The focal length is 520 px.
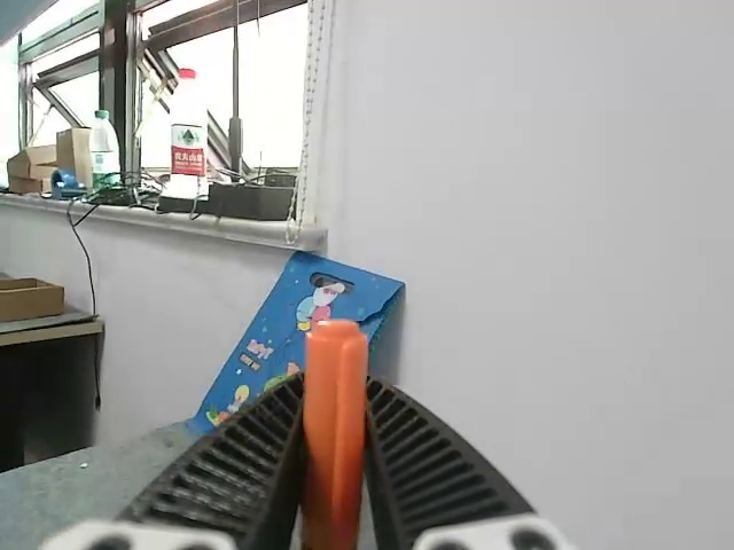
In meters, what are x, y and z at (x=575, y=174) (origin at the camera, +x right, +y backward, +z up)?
(0.178, -0.469, 0.091)

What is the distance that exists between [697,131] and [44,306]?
1366mm

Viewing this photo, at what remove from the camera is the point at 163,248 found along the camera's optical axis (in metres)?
1.02

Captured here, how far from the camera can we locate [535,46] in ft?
1.61

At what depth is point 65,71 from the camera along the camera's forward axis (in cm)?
193.4

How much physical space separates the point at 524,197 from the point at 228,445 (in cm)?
45.6

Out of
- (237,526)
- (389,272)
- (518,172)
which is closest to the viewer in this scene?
(237,526)

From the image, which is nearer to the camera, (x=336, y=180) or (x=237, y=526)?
(x=237, y=526)

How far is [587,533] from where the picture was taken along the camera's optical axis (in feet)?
1.54

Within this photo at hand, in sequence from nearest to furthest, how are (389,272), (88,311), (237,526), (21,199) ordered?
(237,526)
(389,272)
(88,311)
(21,199)

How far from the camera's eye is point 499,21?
0.52m

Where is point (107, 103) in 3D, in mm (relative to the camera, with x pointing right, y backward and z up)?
(-799, -1530, 507)

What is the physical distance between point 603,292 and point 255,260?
1.741 feet

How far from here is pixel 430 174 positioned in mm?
576

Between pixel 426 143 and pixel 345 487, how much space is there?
512 mm

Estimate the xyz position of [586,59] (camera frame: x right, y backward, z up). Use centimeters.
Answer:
(18.5, -46.0, 19.2)

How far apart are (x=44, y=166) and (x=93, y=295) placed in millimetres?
609

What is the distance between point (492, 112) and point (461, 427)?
0.33 metres

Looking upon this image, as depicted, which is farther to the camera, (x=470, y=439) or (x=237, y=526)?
(x=470, y=439)

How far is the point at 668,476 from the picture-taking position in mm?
425

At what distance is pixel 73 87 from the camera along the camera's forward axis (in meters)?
1.96

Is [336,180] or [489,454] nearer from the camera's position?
[489,454]

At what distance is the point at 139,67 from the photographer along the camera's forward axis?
60.75 inches
